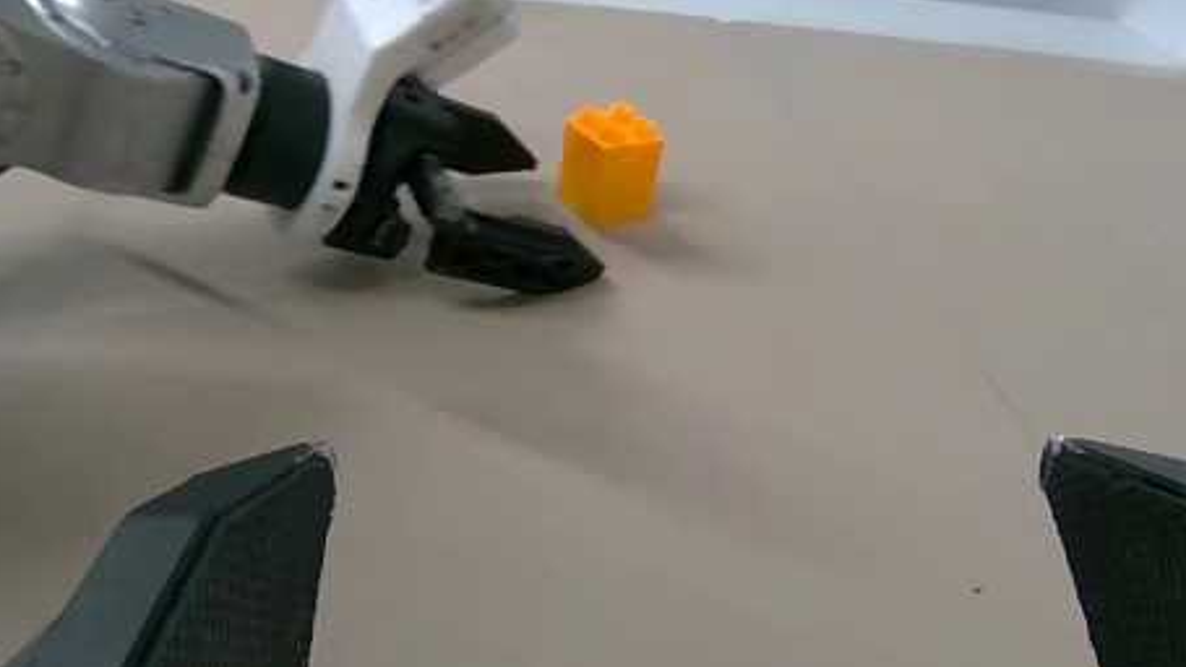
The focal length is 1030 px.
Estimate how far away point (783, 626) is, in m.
0.272
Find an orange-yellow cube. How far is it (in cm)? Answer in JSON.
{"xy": [613, 147], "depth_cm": 41.2}
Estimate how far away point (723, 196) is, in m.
0.474
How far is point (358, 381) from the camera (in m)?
0.330
